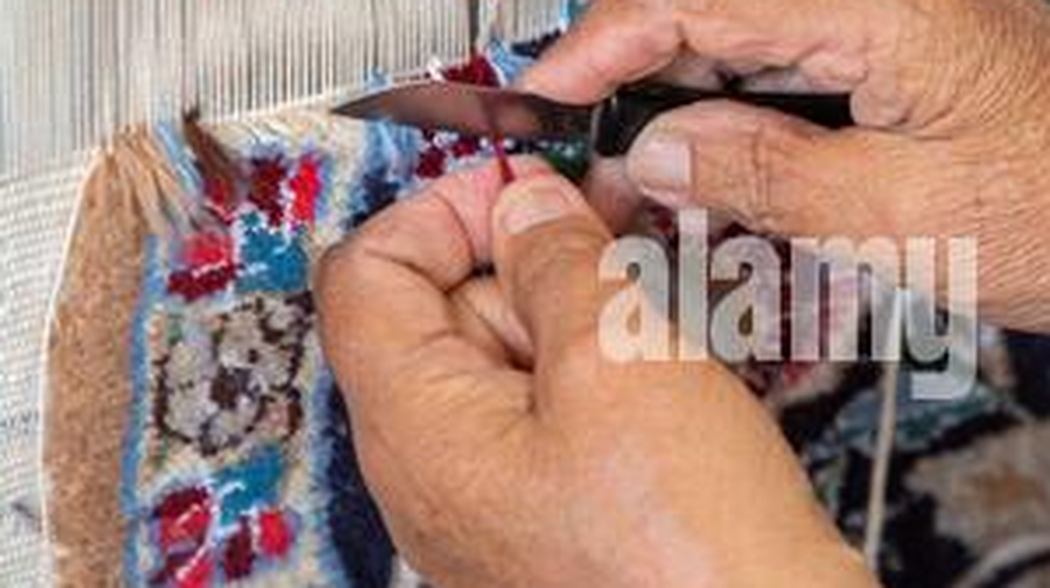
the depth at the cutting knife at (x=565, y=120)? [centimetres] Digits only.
76.6
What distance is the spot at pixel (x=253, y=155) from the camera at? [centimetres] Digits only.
77.9
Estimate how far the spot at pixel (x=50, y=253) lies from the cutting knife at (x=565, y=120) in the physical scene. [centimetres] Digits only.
11.9
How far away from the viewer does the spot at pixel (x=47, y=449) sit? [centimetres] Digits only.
79.6
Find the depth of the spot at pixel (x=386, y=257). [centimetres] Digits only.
77.2
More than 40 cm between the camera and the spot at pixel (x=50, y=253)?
Yes.
